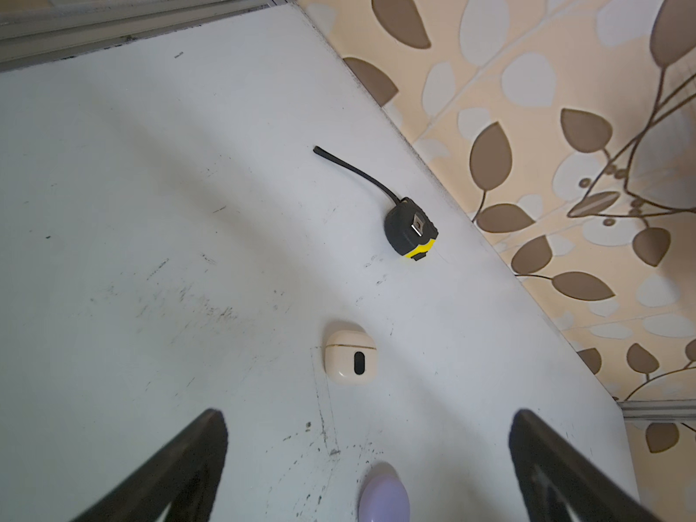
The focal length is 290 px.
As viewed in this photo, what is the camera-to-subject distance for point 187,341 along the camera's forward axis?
0.217m

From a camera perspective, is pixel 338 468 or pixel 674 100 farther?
pixel 674 100

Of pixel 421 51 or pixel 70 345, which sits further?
pixel 421 51

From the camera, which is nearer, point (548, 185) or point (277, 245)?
point (277, 245)

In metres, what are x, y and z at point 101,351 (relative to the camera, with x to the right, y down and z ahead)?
(-0.149, 0.052, 0.190)

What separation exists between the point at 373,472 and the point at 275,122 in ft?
1.153

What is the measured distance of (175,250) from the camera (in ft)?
0.762

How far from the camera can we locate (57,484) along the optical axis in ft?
0.535

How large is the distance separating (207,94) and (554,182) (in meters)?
0.523

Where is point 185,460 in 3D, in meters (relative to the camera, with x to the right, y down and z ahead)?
(-0.041, 0.048, 0.078)

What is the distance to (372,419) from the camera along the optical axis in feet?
0.916

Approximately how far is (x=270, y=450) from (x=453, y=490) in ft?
0.701

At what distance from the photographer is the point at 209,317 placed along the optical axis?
0.753 ft

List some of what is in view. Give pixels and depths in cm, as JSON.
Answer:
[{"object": "closed cream case", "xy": [350, 359], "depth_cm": 26.7}]

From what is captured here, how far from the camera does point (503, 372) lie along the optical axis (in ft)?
1.426

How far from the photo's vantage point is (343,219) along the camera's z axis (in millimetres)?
349

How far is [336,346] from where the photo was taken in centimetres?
27.0

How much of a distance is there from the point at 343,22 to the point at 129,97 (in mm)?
362
